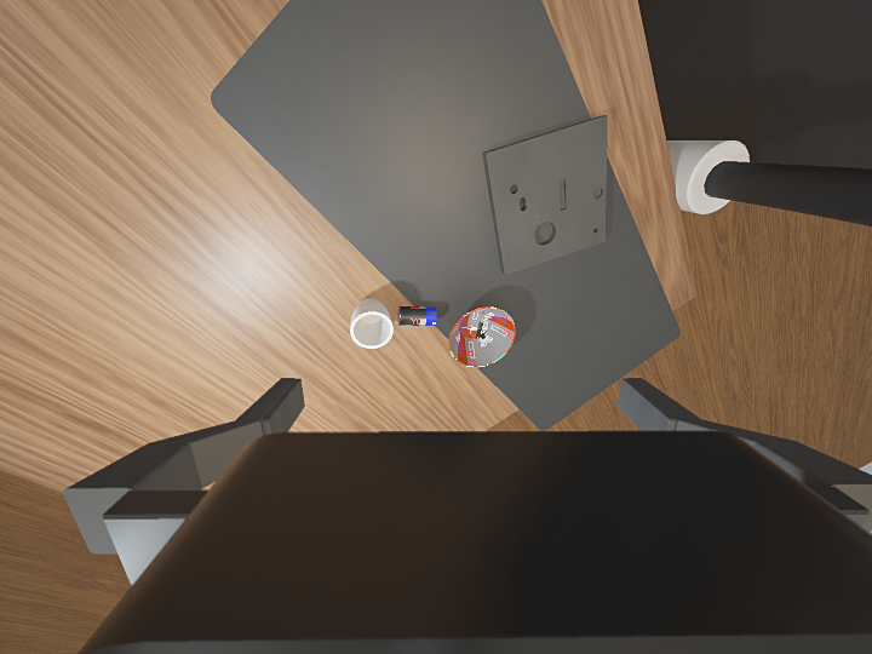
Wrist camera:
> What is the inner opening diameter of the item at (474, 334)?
0.092 m
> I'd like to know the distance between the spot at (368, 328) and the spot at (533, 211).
0.259 m
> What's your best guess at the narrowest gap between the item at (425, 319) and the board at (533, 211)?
0.104 m
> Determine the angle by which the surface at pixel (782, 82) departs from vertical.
0 degrees
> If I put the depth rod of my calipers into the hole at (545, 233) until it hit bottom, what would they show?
0.010 m
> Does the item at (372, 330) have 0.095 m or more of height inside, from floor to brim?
No
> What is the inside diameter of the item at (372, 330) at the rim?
0.044 m
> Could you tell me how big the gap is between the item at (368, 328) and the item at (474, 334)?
0.078 m
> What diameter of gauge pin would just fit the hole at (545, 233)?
0.030 m
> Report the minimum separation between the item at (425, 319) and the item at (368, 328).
0.013 m
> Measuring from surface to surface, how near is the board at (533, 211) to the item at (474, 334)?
0.047 m
